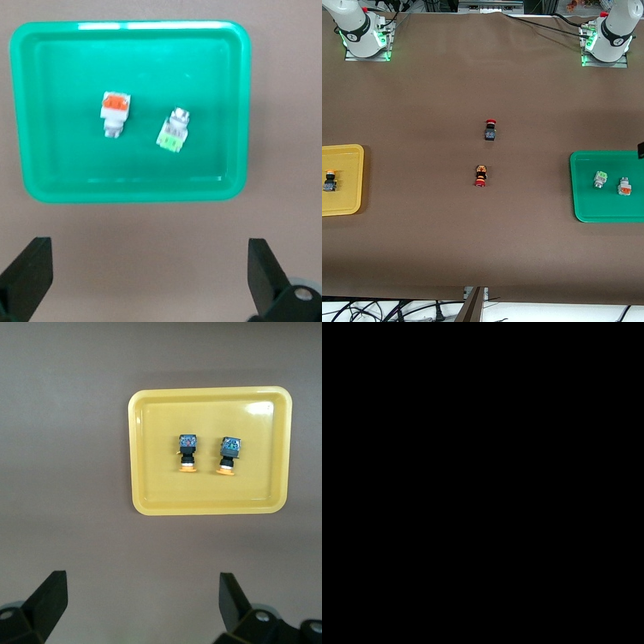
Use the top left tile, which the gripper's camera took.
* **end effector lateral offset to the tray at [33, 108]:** 19.3 cm to the left.
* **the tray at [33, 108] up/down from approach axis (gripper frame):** 5.1 cm up.
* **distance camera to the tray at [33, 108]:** 48.2 cm.
